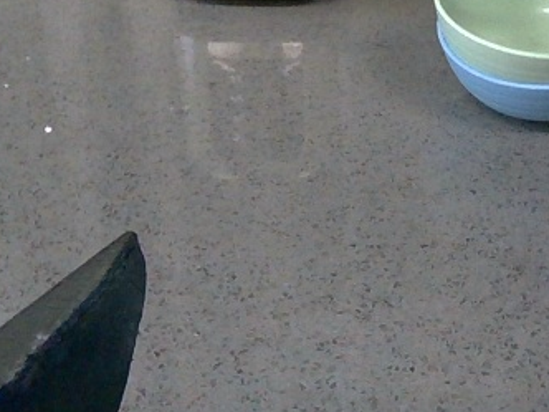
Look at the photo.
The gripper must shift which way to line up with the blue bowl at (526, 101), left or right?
Easy: right.
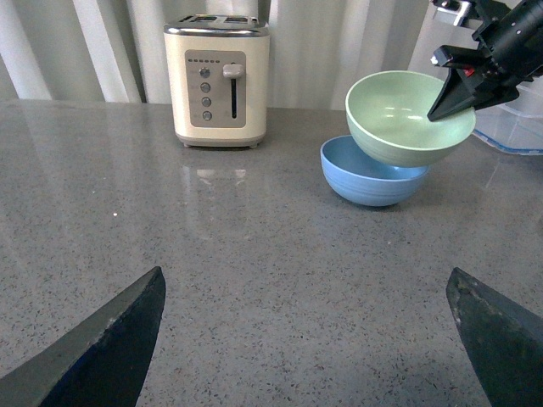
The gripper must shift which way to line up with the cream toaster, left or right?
Easy: left.
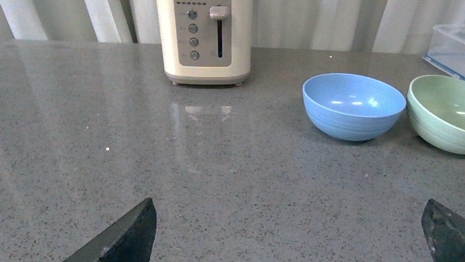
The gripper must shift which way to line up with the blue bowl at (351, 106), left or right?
Easy: right.
